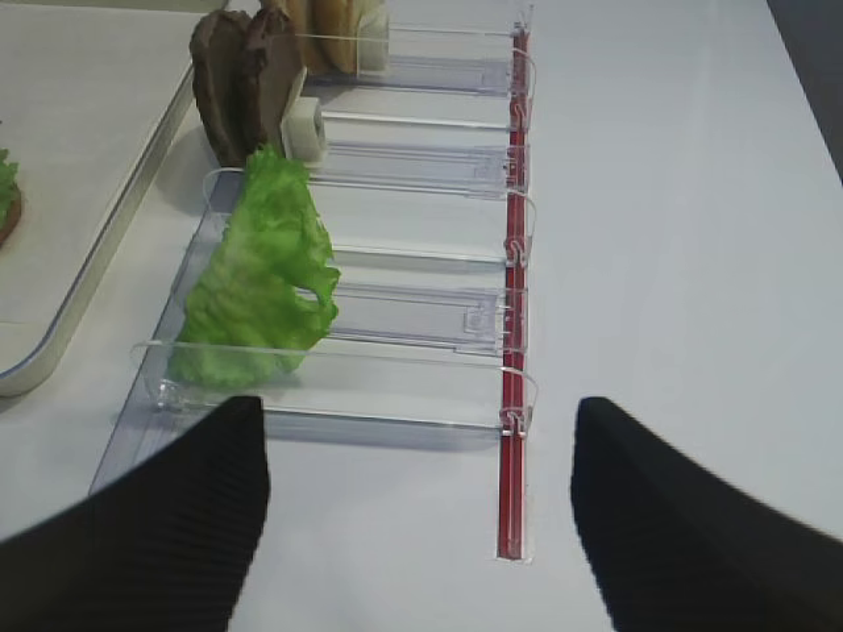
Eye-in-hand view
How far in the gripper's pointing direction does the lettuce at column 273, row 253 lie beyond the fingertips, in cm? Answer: around 16.3 cm
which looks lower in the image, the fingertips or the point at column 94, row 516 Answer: the point at column 94, row 516
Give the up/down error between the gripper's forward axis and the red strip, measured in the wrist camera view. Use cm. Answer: 12.2 cm down
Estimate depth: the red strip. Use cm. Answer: around 28.2 cm
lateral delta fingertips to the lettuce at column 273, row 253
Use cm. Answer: 6.5 cm left
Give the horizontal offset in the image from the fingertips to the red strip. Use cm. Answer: 3.8 cm right
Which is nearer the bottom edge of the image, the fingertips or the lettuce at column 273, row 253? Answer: the fingertips
